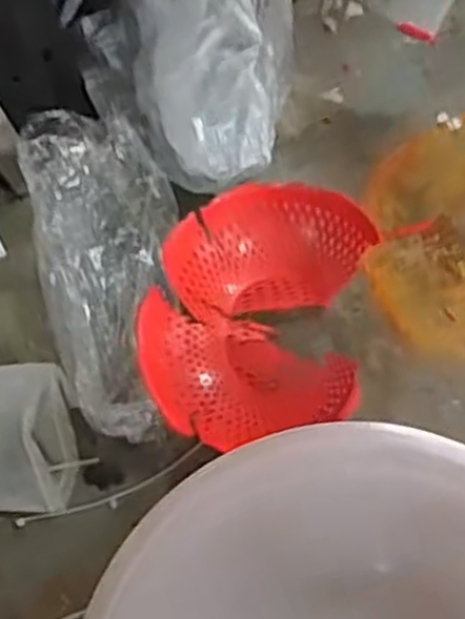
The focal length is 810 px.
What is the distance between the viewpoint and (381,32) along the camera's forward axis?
2.556 feet

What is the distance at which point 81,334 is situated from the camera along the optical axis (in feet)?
2.178

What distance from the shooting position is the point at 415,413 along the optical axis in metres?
0.625

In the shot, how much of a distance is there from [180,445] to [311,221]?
208 millimetres

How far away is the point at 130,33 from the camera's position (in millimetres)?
760

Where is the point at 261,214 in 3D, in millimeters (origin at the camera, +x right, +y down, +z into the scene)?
(25, -73, 667)

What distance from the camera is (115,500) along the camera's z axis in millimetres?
625

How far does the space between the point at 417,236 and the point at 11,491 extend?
39.0 centimetres

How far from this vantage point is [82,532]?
0.622 metres

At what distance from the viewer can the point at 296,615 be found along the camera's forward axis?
47.5 centimetres

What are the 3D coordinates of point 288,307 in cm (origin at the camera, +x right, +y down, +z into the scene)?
(4.7, 0.0, 66.4)

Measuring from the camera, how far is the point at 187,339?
25.48 inches

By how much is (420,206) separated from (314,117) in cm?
13.0

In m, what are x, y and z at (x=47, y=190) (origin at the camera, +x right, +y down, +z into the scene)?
(-0.145, -0.091, 0.692)

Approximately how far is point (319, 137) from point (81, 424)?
12.99 inches

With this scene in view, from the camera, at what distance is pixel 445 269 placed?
0.671m
